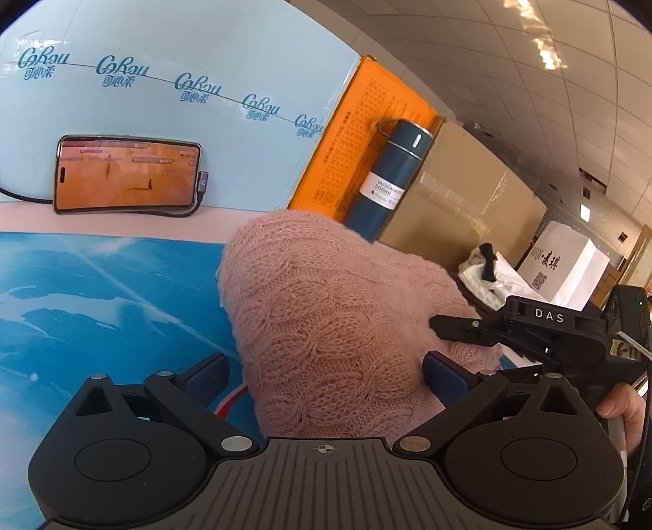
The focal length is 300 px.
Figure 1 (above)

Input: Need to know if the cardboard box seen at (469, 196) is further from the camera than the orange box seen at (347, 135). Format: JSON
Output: {"value": true}
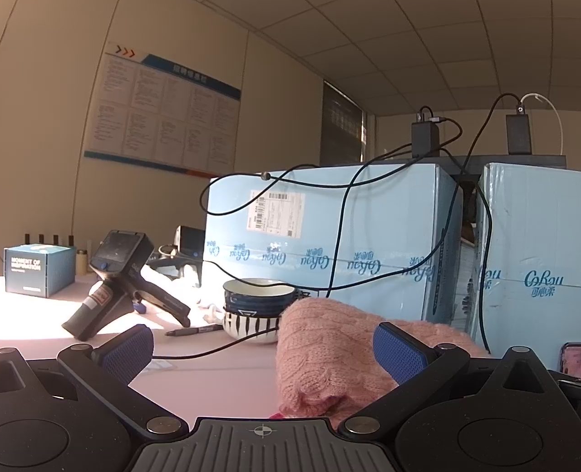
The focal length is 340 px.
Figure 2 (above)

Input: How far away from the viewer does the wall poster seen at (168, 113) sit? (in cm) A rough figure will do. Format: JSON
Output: {"value_cm": 209}
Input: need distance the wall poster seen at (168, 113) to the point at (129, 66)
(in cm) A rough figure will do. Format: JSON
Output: {"value_cm": 44}
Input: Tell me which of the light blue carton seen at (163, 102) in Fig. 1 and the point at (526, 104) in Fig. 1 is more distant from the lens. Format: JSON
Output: {"value": "point at (526, 104) in Fig. 1"}
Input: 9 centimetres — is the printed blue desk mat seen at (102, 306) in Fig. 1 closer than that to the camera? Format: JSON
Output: {"value": false}
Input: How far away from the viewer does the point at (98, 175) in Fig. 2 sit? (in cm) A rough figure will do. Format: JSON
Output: {"value_cm": 175}
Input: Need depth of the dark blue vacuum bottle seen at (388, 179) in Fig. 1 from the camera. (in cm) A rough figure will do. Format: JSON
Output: {"value_cm": 45}
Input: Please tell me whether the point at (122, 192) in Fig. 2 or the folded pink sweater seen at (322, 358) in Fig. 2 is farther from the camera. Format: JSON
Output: {"value": "point at (122, 192) in Fig. 2"}
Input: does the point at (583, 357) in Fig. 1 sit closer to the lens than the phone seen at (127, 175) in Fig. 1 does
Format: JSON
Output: {"value": true}
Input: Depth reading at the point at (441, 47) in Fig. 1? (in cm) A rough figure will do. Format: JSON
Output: {"value_cm": 280}
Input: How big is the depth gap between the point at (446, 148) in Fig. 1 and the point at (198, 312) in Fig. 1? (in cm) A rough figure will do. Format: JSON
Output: {"value_cm": 30}
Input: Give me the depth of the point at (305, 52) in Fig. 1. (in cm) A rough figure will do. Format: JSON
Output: {"value_cm": 30}
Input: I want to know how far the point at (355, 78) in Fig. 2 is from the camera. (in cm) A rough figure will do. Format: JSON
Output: {"value_cm": 345}
